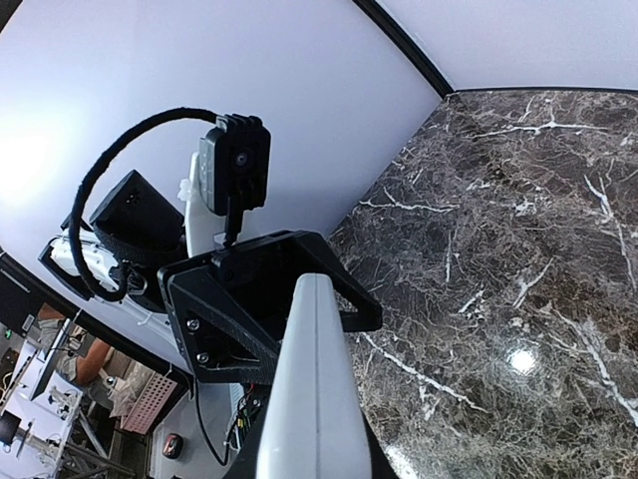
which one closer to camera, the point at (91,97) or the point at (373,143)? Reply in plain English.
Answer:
Checking the point at (91,97) against the point at (373,143), the one with less depth is the point at (91,97).
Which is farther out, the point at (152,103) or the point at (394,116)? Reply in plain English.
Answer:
Of the point at (152,103) and the point at (394,116), the one sitting further away is the point at (394,116).
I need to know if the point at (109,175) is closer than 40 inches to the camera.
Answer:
Yep.
